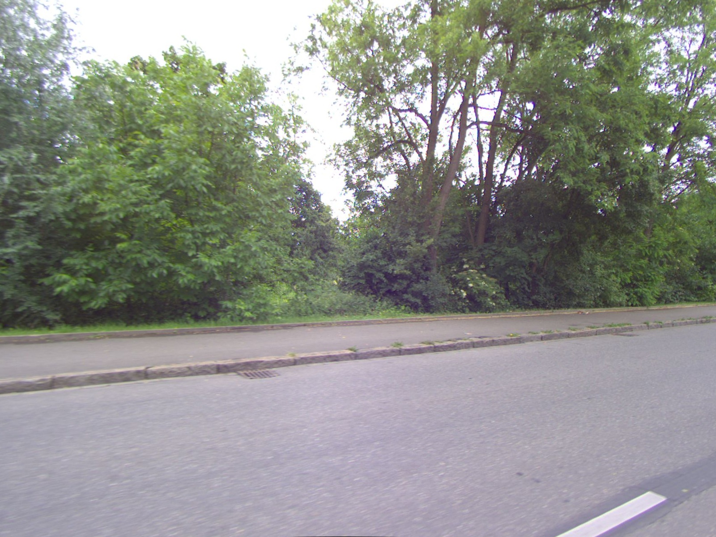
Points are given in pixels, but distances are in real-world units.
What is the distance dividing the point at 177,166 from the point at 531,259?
1320 cm

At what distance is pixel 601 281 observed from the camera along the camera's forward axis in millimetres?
17588

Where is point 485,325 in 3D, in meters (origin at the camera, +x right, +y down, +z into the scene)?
(3.08, 1.33, 10.73)

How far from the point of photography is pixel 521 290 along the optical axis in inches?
675

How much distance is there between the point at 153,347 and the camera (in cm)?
694

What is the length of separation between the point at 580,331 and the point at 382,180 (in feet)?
33.0

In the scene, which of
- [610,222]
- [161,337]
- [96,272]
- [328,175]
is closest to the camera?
[161,337]

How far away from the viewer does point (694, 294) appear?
78.5ft

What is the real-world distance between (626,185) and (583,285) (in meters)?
3.96

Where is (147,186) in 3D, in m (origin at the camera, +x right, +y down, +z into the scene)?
(-4.35, -1.62, 8.99)

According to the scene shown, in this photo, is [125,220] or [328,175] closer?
[125,220]

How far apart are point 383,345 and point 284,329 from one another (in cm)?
222

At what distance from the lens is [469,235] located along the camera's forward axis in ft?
53.2

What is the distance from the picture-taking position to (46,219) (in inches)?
332

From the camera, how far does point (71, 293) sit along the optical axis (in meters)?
8.49

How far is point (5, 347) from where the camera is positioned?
645cm

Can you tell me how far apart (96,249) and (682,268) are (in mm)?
26701

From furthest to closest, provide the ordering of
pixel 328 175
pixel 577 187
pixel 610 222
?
pixel 328 175 > pixel 610 222 > pixel 577 187

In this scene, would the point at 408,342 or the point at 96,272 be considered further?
the point at 96,272

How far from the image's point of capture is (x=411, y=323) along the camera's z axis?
1048 cm

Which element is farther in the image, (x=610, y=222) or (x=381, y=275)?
(x=610, y=222)

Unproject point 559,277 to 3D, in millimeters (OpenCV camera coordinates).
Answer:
(7652, 347, 17014)

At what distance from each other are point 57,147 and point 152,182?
96.4 inches
